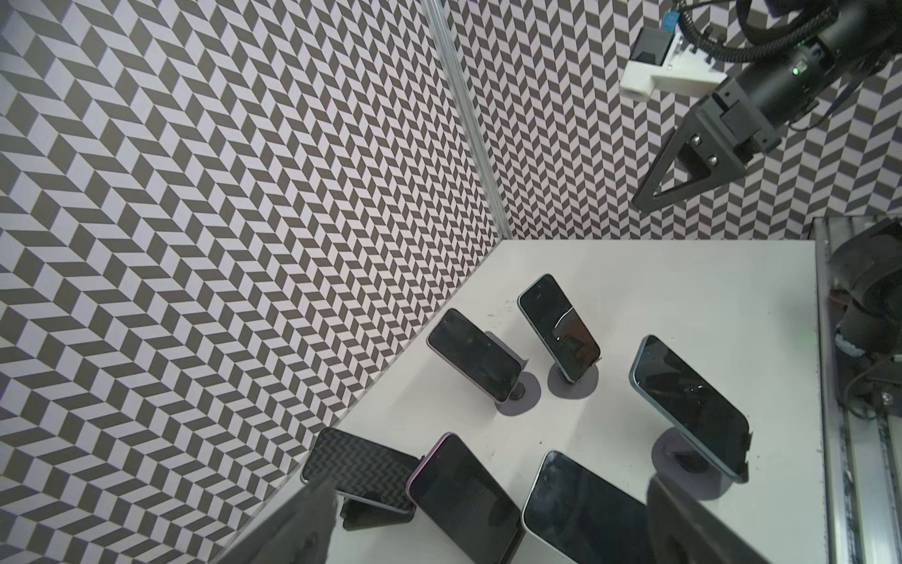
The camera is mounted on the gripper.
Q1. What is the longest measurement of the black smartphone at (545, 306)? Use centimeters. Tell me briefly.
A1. About 14.6cm, I think.

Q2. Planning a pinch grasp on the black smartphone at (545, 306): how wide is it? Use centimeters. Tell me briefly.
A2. I'd estimate 6.9cm.

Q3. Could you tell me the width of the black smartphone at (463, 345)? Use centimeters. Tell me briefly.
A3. Around 6.8cm across.

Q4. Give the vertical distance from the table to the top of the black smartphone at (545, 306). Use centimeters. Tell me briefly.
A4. It reaches 16.1cm.

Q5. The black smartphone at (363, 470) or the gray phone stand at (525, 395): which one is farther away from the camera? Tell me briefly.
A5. The gray phone stand.

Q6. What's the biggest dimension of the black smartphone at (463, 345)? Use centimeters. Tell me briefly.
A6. Roughly 14.9cm at its longest.

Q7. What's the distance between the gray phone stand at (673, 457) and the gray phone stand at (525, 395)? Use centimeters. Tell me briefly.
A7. It comes to 22.2cm.

